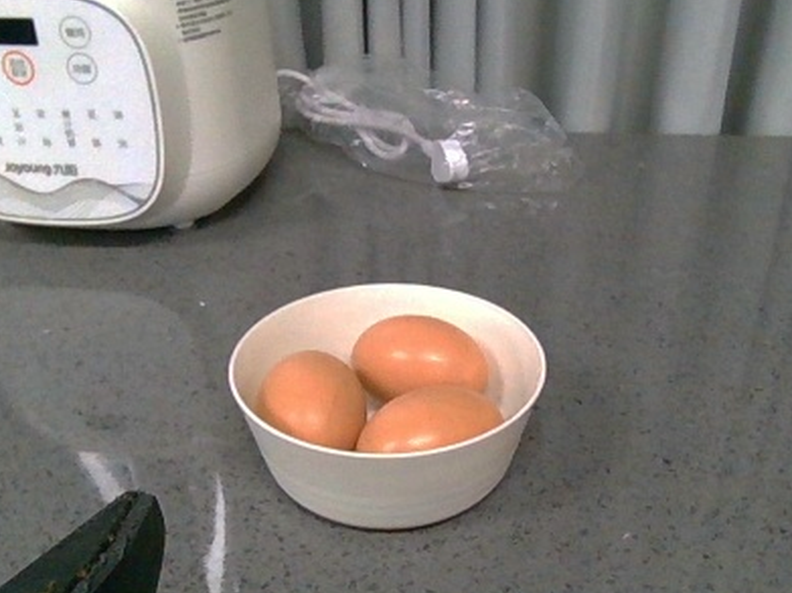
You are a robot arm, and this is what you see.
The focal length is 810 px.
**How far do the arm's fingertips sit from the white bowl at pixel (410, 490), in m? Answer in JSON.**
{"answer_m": 0.175}

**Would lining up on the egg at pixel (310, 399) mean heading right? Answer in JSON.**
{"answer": false}

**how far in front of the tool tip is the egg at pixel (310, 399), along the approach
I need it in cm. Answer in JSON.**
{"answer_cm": 16.8}

